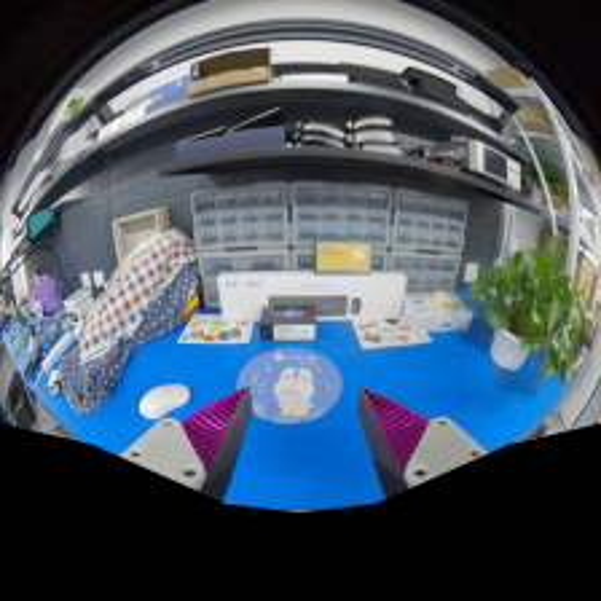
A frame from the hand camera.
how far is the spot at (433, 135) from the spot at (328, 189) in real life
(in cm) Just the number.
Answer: 52.4
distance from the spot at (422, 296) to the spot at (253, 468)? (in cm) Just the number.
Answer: 64.4
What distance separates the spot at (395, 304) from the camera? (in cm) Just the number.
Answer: 65.5
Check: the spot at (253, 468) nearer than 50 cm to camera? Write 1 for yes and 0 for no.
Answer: 1
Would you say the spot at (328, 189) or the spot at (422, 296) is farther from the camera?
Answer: spot at (422, 296)
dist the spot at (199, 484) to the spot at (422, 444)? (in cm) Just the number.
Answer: 8.9
